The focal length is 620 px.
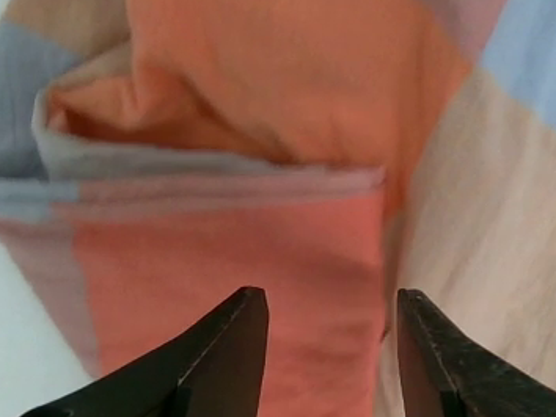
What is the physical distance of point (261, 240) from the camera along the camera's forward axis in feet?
0.580

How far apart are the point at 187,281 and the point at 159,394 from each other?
0.107m

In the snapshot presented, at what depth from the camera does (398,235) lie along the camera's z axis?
6.89 inches

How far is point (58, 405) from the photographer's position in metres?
0.083

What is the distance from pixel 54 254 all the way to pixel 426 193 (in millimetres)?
112

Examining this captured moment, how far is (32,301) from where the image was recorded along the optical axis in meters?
0.205

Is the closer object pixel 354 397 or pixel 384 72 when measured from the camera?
pixel 384 72

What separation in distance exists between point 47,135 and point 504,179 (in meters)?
0.128

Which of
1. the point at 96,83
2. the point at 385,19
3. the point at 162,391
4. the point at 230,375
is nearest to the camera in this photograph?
the point at 162,391

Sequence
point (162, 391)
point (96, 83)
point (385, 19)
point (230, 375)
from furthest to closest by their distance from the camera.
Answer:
point (96, 83) > point (385, 19) > point (230, 375) > point (162, 391)

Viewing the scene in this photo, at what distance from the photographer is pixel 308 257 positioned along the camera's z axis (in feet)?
0.576

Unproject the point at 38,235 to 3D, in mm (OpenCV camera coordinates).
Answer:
(-70, 8, 191)

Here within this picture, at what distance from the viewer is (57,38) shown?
0.185m

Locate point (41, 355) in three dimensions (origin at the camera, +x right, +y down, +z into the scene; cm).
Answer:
(-7.7, 4.8, 20.9)

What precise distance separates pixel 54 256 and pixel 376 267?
9.6cm

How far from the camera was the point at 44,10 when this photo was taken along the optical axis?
184 millimetres

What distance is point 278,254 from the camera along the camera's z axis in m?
0.177

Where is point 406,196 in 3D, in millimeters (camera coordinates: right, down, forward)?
(37, -3, 173)

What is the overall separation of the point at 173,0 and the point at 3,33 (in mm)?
62

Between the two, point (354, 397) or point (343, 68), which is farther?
point (354, 397)

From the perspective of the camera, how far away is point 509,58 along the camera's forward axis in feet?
0.529

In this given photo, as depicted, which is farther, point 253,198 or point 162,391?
point 253,198
